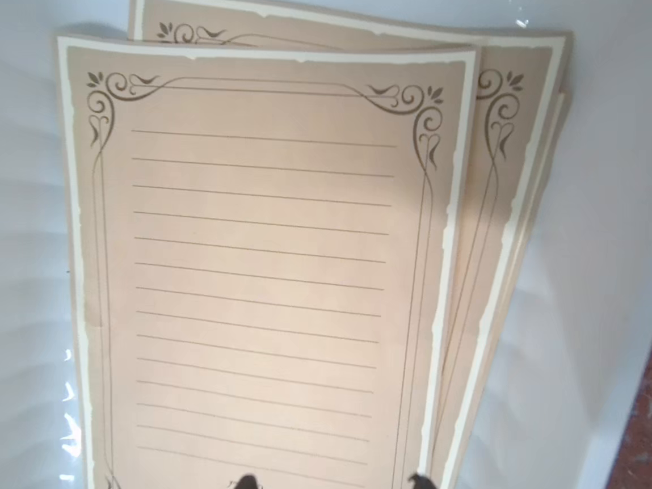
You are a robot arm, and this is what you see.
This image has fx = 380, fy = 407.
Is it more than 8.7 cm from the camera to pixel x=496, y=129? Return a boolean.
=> True
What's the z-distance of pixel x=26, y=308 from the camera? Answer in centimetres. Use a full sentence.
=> The distance between the camera and pixel x=26, y=308 comes out to 18.3 cm.
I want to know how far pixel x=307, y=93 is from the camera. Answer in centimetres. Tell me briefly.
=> Pixel x=307, y=93 lies at roughly 17.5 cm from the camera.
